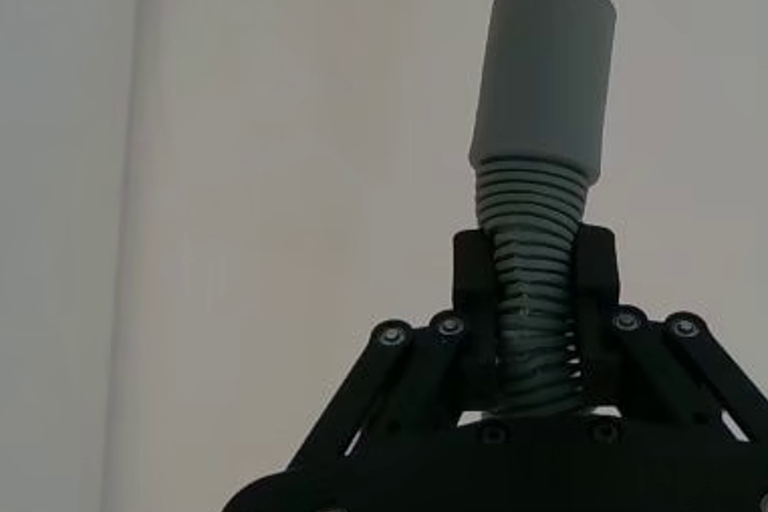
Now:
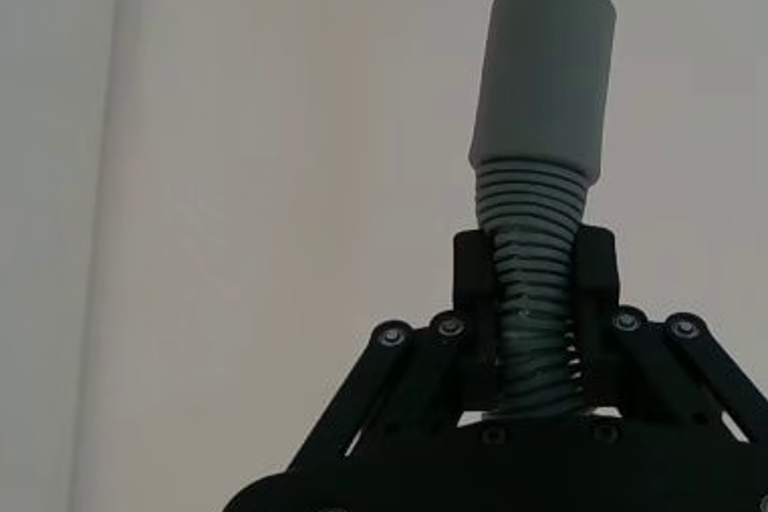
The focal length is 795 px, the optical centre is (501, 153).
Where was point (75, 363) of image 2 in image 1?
[106, 356]
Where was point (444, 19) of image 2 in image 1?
[456, 12]
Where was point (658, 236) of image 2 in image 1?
[675, 218]
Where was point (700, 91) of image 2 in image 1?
[710, 74]
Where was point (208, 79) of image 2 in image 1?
[226, 78]
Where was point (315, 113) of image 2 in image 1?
[332, 110]
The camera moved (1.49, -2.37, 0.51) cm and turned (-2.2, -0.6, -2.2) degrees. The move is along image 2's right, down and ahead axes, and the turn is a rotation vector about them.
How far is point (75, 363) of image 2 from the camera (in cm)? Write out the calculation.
Same point in image 1: (106, 356)
Lens distortion: small
With the camera's turn undone = (106, 356) rotated by (2.2, 0.6, 2.2) degrees = (113, 308)
Shift in y = 308 - 363 = -55 px
Pixels from centre = 308 - 153 = 155 px
Depth = (focal length × move down - pixels from centre × move ahead) / shift = (795 × (-2.37) - 155 × 0.51) / (-55) = (-1884.15 - 79.05) / (-55) = -1963.2 / (-55) = 35.7 cm
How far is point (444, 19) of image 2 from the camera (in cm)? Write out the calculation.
Same point in image 1: (456, 12)
Lens distortion: small
With the camera's turn undone = (456, 12) rotated by (2.2, 0.6, 2.2) degrees = (470, -21)
Shift in y = -21 - 19 = -40 px
Pixels from centre = -21 - 153 = -174 px
Depth = (focal length × move down - pixels from centre × move ahead) / shift = (795 × (-2.37) - (-174) × 0.51) / (-40) = (-1884.15 - (-88.74)) / (-40) = -1795.41 / (-40) = 44.9 cm
